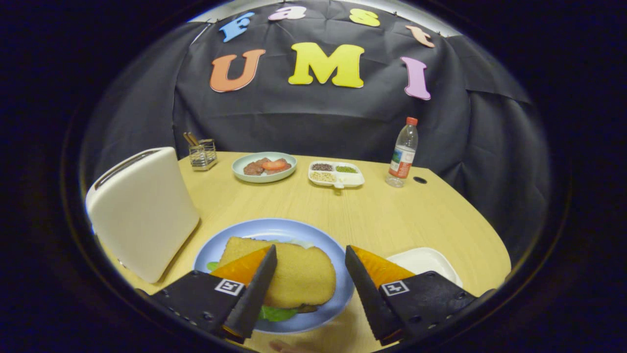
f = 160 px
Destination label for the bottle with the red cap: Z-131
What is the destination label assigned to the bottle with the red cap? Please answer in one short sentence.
The destination label for the bottle with the red cap is Z-131.
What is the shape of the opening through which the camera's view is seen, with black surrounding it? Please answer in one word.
Round
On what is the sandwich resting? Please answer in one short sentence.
The sandwich is resting on a blue plate.
closer to camera: pixel <311, 164> or the divided white dish at <352, 181>?
divided white dish at <352, 181>
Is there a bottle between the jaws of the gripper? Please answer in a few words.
No, there is not.
